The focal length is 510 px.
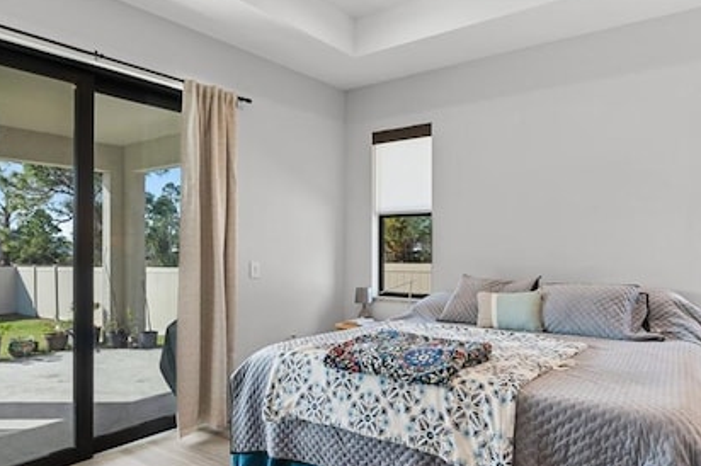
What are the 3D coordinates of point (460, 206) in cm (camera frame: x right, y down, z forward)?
(87, -20, 399)

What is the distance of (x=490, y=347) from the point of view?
2298 mm

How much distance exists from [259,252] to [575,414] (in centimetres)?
273

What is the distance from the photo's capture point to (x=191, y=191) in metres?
3.34

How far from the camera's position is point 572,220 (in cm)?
345

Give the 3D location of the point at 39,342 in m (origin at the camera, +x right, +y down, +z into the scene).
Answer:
(-1.70, 0.61, 2.88)

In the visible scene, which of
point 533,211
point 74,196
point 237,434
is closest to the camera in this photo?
point 237,434

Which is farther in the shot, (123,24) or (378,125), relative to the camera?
(378,125)

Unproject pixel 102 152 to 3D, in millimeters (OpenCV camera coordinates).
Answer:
(-1479, -479, 3182)

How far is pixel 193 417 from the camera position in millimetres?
3288

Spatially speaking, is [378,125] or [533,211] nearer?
[533,211]

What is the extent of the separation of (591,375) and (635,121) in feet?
6.66

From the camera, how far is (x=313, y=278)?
173 inches

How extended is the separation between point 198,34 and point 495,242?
2.54 m

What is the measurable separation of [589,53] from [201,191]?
2760 mm

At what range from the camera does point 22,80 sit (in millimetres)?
2816

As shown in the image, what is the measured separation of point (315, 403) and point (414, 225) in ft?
7.96

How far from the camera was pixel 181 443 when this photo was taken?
3.23 m

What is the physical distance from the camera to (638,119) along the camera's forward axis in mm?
3232

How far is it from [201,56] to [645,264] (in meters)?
3.21

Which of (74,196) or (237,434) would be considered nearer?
(237,434)

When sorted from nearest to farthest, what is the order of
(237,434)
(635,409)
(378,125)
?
(635,409) → (237,434) → (378,125)

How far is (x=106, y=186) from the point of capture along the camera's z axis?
3.21 metres
